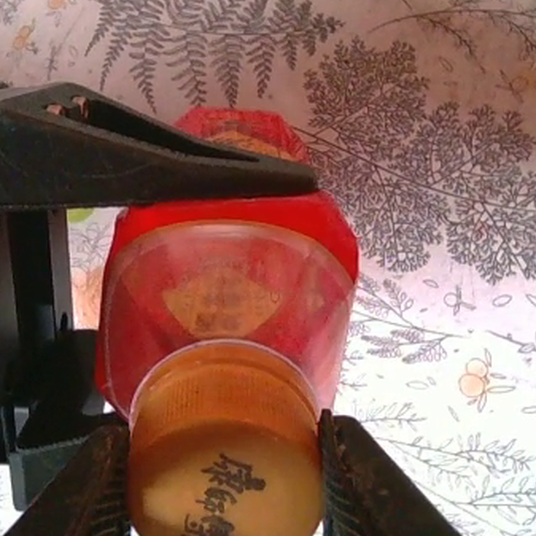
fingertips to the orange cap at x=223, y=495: 1 centimeter.
